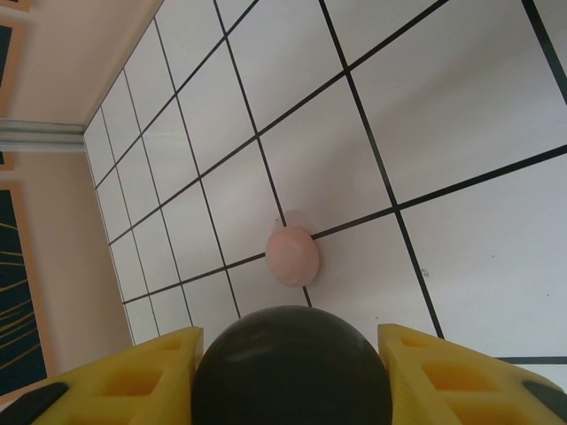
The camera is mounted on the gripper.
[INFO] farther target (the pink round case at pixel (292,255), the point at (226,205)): the point at (226,205)
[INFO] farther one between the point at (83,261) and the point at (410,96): the point at (83,261)
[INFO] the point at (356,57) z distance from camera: 0.233 metres
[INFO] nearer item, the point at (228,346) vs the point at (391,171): the point at (228,346)
